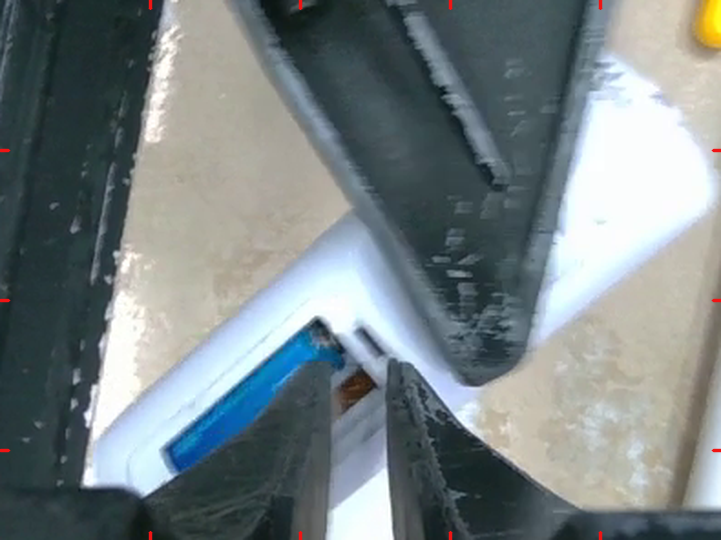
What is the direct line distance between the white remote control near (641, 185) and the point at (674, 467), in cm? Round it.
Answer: About 20cm, straight-line.
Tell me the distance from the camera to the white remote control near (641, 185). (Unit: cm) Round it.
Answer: 14cm.
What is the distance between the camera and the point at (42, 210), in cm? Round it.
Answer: The camera is 31cm from the point at (42, 210).
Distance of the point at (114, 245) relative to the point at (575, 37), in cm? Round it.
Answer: Straight line: 22cm.
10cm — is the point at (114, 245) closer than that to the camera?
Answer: no
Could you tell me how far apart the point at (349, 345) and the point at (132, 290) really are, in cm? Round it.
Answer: Somewhere around 18cm.
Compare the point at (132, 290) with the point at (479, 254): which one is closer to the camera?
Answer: That would be the point at (479, 254).
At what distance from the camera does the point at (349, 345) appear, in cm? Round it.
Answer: Estimated at 15cm.
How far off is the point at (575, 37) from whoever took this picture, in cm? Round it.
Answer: Close to 13cm.
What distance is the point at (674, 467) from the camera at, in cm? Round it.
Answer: Estimated at 30cm.
